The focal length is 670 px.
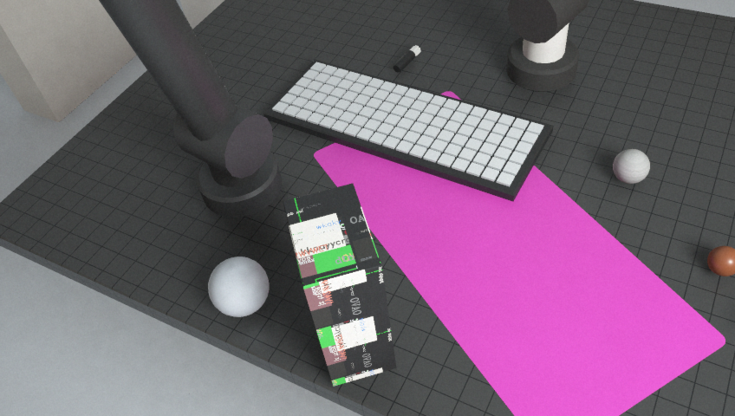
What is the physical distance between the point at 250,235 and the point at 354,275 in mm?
288

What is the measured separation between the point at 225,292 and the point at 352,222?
18.3 centimetres

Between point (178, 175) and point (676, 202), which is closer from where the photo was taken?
point (676, 202)

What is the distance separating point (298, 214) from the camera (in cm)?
56.6

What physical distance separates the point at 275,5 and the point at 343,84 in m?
0.27

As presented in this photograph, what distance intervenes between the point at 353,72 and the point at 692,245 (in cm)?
48.8

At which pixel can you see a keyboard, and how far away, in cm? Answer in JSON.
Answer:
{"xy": [413, 127], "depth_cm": 84.8}

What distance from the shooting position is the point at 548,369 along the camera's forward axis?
0.63 meters

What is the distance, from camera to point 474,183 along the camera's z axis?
2.565 feet

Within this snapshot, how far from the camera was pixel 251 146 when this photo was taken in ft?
2.45

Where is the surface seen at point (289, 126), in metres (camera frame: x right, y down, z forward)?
(-0.104, -0.110, 0.892)

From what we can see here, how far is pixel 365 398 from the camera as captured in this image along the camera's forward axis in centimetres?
63.2

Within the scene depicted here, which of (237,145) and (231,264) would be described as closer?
(231,264)

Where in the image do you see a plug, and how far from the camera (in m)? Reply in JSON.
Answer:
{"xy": [406, 59], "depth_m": 0.952}

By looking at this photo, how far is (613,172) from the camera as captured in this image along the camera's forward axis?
2.584 feet

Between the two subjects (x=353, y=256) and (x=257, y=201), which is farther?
(x=257, y=201)

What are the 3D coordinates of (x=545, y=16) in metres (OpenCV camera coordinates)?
(0.216, -0.232, 0.809)

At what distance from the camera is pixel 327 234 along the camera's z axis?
1.799 feet

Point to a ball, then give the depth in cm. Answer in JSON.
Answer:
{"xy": [238, 286], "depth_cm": 66.3}

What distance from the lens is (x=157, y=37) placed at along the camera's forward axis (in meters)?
0.60
